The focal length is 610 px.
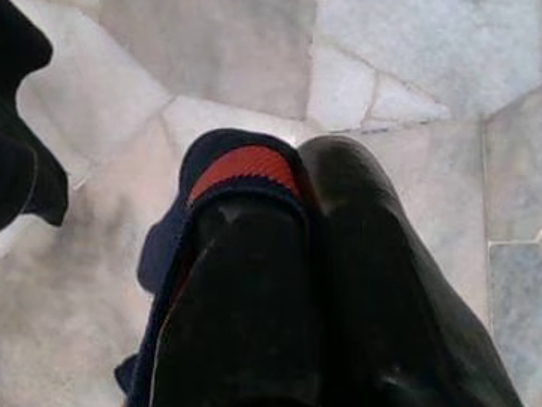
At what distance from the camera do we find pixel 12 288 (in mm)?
642

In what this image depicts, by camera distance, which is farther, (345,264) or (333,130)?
(333,130)

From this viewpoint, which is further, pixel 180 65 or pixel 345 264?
pixel 180 65

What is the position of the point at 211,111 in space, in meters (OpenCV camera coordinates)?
(-0.069, -0.107, 0.696)

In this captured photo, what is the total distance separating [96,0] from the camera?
711 millimetres

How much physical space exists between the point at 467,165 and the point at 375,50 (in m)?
0.169

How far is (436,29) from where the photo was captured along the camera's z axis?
2.414 ft

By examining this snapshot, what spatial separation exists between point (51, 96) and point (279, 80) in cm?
26.8

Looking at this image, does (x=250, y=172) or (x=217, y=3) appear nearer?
(x=250, y=172)

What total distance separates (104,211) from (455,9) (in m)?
0.477

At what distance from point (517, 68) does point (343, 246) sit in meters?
0.740

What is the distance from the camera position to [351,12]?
2.397ft

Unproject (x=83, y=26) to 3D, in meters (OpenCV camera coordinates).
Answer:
(-0.226, -0.215, 0.704)

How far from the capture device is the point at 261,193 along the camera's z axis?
0.072 metres

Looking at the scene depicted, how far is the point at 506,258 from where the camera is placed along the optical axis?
0.692m

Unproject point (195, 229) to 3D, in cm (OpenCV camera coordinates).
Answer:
(-0.9, 0.3, 7.0)

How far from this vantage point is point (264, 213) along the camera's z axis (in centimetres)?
7.0

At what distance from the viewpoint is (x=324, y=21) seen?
0.726 m

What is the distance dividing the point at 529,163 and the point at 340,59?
9.49 inches

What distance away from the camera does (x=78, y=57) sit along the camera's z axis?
696 mm

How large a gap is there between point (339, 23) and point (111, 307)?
0.422 m
